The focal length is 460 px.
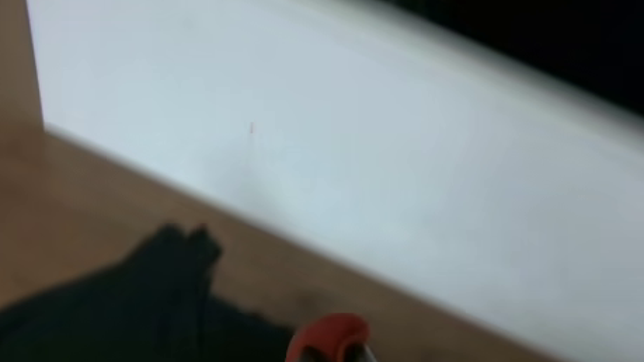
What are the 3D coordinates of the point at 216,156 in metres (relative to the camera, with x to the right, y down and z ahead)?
(-0.159, -0.037, 0.700)

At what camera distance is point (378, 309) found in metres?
0.69

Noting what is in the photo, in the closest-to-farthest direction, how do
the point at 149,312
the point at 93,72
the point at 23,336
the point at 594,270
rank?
the point at 23,336, the point at 149,312, the point at 594,270, the point at 93,72

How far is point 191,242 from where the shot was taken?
2.211 ft

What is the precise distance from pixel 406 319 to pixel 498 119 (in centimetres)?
33.2

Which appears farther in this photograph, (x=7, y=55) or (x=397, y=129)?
(x=7, y=55)

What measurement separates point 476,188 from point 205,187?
1.375ft

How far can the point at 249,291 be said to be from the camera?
0.65 meters

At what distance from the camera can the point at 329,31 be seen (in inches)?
21.37

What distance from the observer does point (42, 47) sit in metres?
0.68

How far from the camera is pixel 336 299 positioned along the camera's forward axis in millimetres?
681

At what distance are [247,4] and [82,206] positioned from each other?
1.240ft

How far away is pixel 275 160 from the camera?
26.43 inches

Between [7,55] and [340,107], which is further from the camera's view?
[7,55]

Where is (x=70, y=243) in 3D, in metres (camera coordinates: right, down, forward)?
(-0.341, 0.085, 0.621)

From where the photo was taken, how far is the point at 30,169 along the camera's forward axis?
27.37 inches

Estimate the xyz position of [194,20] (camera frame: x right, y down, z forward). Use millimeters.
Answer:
(-159, -200, 583)

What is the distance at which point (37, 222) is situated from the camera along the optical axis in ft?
2.07

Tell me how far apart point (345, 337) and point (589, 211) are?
23.14 inches

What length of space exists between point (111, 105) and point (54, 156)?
0.13 meters

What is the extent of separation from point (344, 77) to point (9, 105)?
0.51 m

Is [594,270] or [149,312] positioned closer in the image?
[149,312]

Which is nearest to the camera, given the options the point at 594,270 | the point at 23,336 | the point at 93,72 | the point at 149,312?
the point at 23,336
